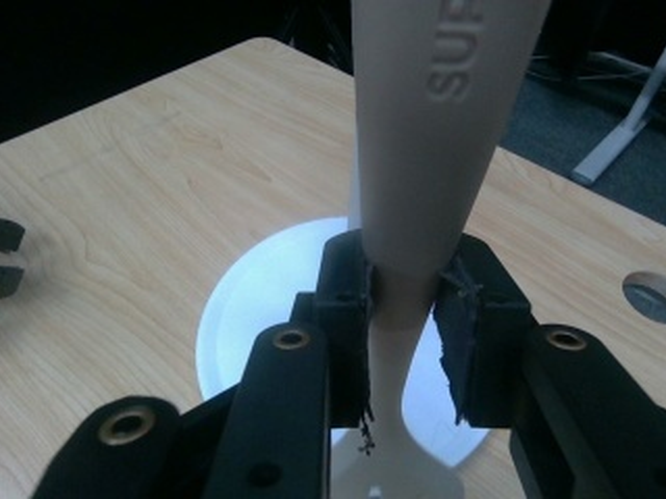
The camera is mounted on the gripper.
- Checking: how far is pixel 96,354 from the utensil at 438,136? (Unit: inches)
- about 12.4in
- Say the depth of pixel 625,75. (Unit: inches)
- about 64.2in
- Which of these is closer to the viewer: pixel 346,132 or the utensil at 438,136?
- the utensil at 438,136
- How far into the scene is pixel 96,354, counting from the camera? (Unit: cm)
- about 31.2cm
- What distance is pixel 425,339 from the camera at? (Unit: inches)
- about 12.0in
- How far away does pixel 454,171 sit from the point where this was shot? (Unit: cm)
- about 6.8cm
